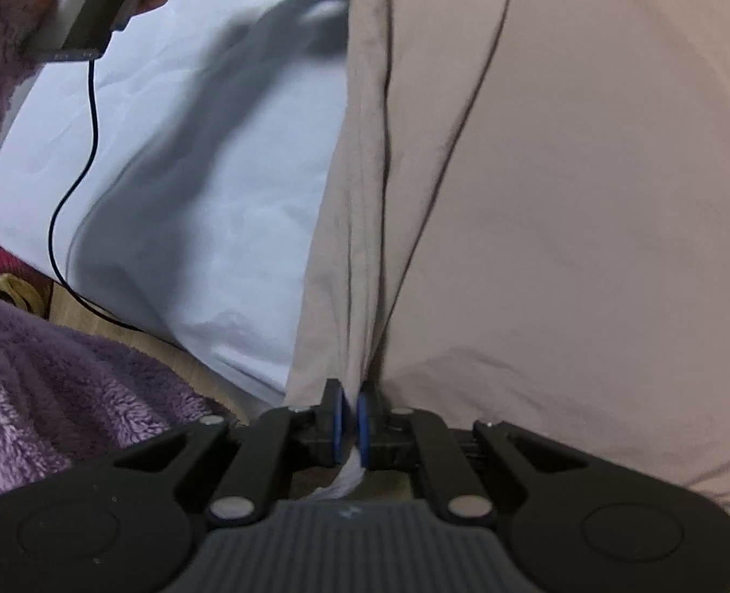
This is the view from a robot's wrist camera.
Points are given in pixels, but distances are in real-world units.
The direct distance between the point at (128, 267) and the point at (641, 156) works out to 33cm.
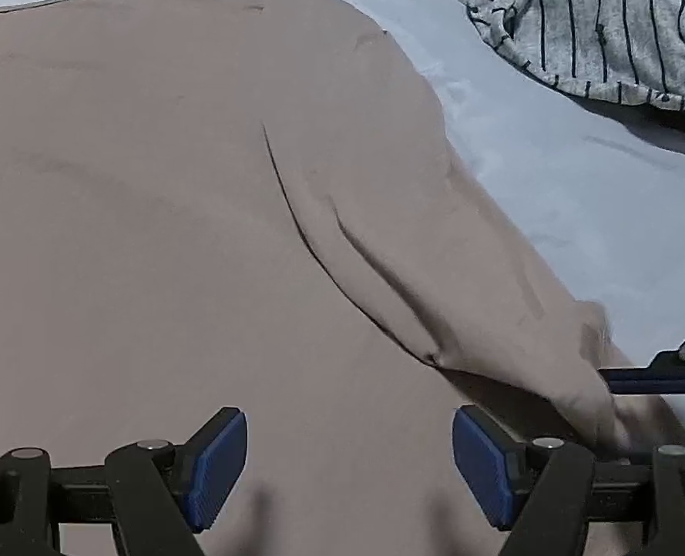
The direct distance between the point at (364, 55) and the point at (461, 102) works out to 7cm.
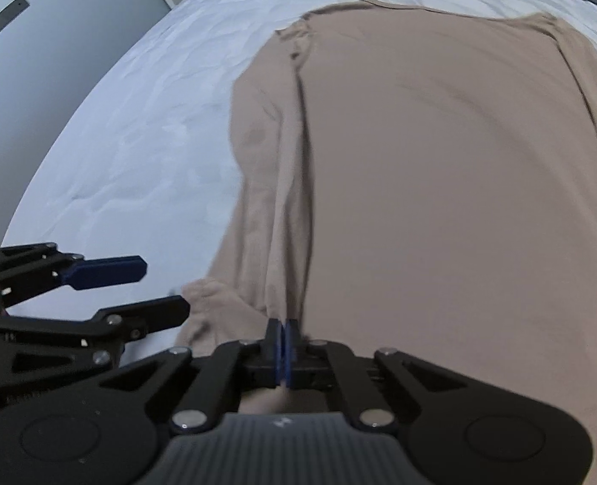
The direct distance between the point at (319, 190) and the point at (354, 327) works out to 10cm.
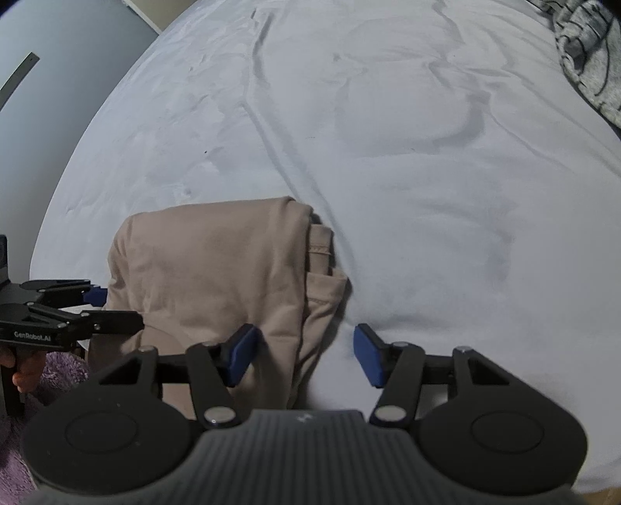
The direct distance between the point at (336, 47) and the point at (226, 366) works out to 31cm.
